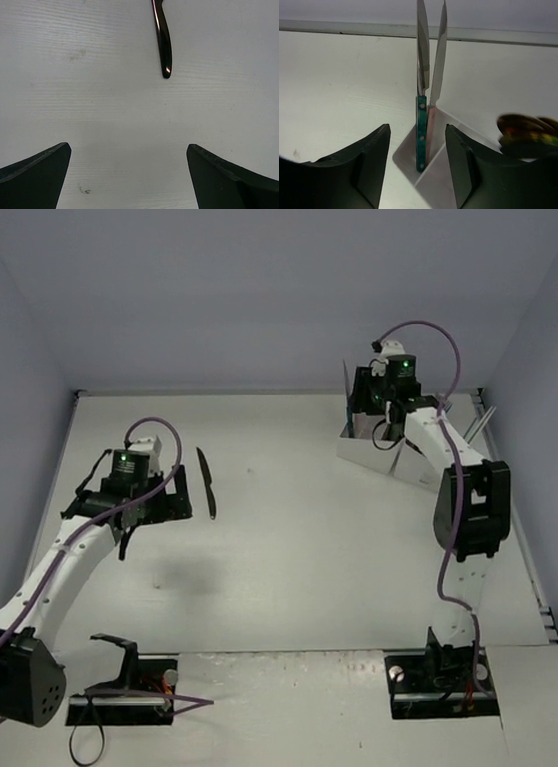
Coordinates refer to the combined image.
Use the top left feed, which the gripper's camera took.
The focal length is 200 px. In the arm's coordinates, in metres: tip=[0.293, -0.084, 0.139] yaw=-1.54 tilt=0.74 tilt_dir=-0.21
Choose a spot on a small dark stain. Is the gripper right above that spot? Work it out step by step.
Small dark stain: at (84, 191)
Where the gripper would land: (112, 121)
Gap right in the image ≈ -0.042 m
Gap up in the image ≈ -0.101 m
Image right, in the arm's axes = (cos(yaw), sin(yaw)) = (cos(-1.54), sin(-1.54)) = (0.031, -1.000)
Image up, in the arm's axes = (-sin(yaw), cos(yaw)) = (1.000, 0.031)
Move = gap right · image right + gap up · image up = -0.042 · (0.031, -1.000) + (-0.101) · (1.000, 0.031) = (-0.102, 0.039) m
Target = tip + move = (0.293, -0.084) + (-0.102, 0.039) = (0.191, -0.045) m
Length of the move = √((-0.102)² + 0.039²) = 0.109 m
Lined up (within 0.02 m)? 0.109 ≥ 0.02, so no
